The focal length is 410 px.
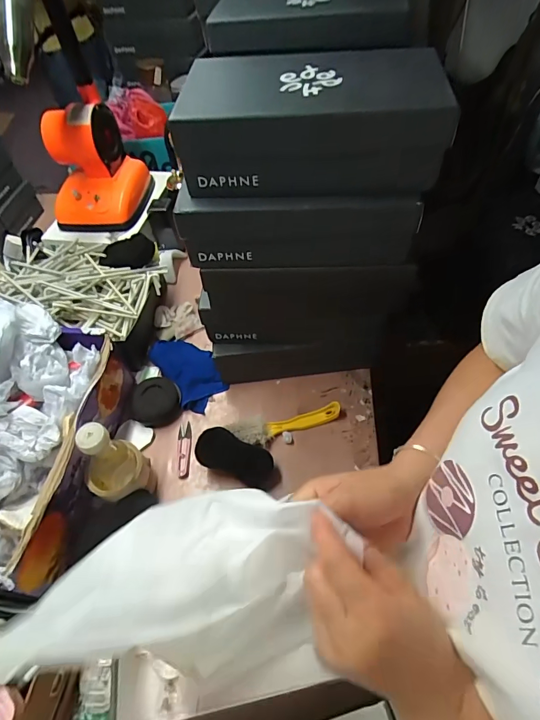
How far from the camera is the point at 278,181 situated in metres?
0.48

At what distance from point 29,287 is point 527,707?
896mm

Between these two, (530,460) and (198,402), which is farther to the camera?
(198,402)

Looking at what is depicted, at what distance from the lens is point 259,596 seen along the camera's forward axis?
0.28m

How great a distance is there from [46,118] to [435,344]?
1.07 m

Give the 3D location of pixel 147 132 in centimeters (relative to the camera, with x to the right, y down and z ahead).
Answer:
(-31.5, -58.7, 104.9)

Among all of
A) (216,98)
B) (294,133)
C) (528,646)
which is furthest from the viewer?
(216,98)

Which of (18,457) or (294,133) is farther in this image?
(18,457)

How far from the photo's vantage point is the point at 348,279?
1.905 ft

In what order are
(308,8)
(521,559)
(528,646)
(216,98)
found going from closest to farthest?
(528,646), (521,559), (216,98), (308,8)

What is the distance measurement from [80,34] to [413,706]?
198.0cm

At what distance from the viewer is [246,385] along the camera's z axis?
78.4 cm

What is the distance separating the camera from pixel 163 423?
0.74 metres

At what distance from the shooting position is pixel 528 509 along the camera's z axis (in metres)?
0.24

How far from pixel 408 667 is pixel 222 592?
12.0 cm

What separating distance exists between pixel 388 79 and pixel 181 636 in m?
0.59

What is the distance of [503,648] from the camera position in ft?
0.74

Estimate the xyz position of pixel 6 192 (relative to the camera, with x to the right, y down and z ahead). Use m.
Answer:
(-0.652, -0.415, 1.004)

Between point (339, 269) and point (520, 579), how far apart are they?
1.365 ft

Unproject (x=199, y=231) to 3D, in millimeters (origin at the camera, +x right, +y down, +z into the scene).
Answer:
(-89, -163, 516)

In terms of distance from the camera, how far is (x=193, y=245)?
21.06 inches

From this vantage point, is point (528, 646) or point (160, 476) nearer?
point (528, 646)

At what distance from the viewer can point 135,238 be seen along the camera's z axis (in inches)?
32.42
